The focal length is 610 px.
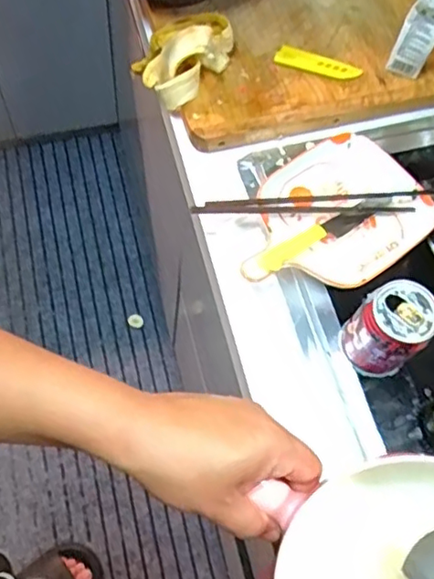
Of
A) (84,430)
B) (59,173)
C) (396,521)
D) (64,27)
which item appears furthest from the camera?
(59,173)

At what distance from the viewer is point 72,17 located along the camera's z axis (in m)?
1.390

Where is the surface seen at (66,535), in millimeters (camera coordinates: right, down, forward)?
(-315, 513, 1260)

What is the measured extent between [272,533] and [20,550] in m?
1.069

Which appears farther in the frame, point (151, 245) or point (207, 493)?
point (151, 245)

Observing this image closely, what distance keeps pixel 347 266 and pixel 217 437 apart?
359 mm

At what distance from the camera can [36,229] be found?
152.8cm

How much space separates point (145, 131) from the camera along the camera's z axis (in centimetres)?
150.4

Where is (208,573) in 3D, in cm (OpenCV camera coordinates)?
(-1.8, 57.2, 123.4)

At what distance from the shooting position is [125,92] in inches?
61.78

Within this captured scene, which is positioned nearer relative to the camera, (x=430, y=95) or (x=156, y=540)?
(x=430, y=95)

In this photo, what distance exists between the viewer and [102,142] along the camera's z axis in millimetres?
1634

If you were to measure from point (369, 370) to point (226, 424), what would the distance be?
30.3 cm

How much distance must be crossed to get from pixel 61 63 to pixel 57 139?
0.212m

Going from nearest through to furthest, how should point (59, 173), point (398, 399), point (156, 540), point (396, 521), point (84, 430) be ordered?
point (84, 430) → point (396, 521) → point (398, 399) → point (156, 540) → point (59, 173)

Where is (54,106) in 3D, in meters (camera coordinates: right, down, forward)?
(-0.431, -0.485, 1.569)

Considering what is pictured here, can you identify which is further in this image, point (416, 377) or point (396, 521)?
point (416, 377)

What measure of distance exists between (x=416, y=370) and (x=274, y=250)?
0.613 ft

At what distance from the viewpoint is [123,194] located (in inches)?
61.96

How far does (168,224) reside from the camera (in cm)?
149.7

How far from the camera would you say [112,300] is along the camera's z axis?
1469 millimetres

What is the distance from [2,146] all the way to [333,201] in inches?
47.97

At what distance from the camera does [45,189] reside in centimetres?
159.1
